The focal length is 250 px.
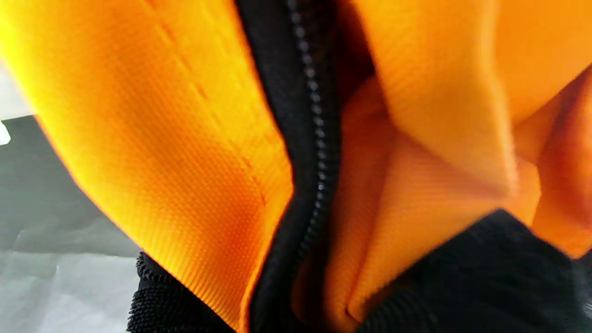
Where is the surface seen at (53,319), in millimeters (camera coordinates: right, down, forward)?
(-419, 267, 438)

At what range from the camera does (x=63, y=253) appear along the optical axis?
446 mm

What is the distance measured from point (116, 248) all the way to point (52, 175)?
174mm

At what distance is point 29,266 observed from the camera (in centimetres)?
41.9

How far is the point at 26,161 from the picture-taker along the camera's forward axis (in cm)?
43.5

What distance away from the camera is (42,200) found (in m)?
0.439

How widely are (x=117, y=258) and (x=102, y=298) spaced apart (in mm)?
78

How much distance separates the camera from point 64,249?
1.470ft

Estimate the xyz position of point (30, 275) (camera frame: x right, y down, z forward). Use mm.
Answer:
(-441, 181, 419)

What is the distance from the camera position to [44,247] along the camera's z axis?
1.417 feet

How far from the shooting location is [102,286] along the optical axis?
1.582 ft

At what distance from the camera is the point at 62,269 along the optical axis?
0.444m

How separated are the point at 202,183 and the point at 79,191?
0.554m

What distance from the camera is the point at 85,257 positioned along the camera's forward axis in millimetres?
465

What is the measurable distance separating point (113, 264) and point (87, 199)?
5.36 inches

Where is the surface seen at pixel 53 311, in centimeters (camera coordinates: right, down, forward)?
(-41.9, 25.2, 43.8)
